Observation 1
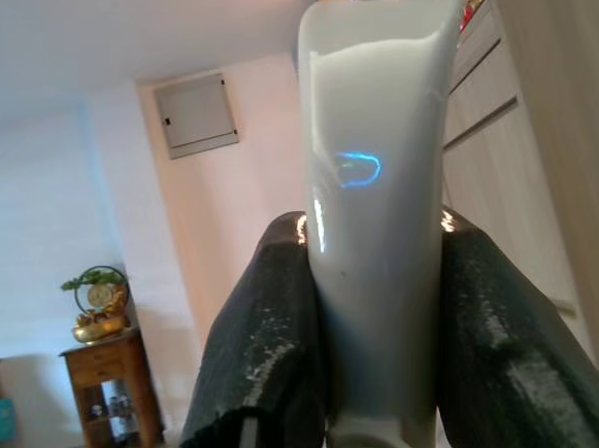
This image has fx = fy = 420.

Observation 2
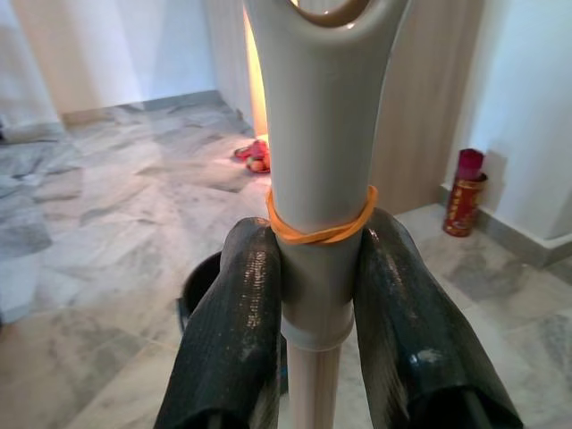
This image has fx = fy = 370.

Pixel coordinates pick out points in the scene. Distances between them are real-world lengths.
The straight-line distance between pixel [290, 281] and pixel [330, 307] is 1.4 cm.
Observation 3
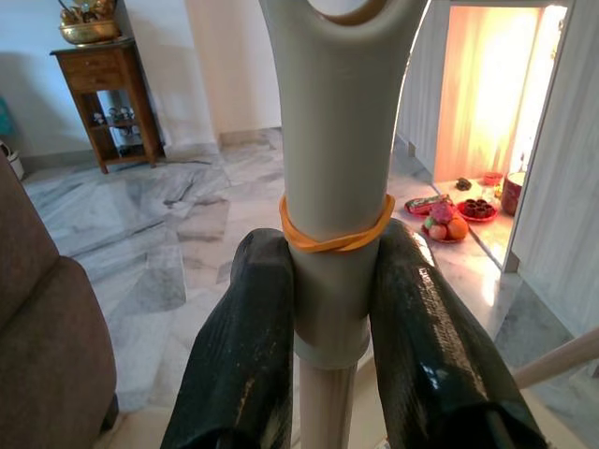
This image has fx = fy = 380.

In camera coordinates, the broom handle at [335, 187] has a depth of 6.9 cm.
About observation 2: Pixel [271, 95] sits 6.4 cm from the camera.
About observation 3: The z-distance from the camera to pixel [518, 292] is 114.3 cm.
